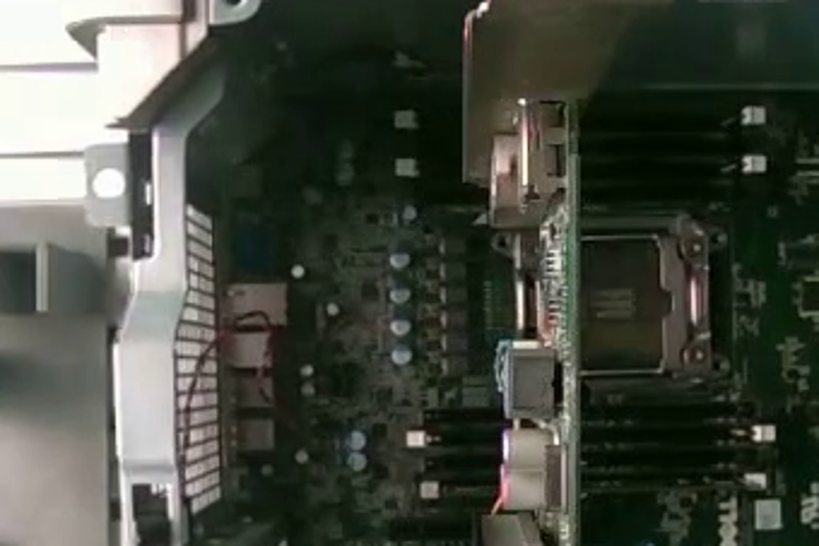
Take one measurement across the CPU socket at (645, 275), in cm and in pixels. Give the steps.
True size ≈ 6.7 cm
Endpoints: (645, 220), (645, 374)
Apparent size = 374 − 220 = 154 px
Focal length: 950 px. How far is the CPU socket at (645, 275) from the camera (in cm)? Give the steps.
Distance from the camera = focal length × true size ÷ apparent size = 950 × 6.7 ÷ 154 = 41.3 cm
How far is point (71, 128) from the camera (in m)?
0.427
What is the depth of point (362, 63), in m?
0.364
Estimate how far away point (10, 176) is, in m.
0.427
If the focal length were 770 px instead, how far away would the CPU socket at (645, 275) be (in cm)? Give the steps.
Distance from the camera = focal length × true size ÷ apparent size = 770 × 6.7 ÷ 154 = 33.5 cm
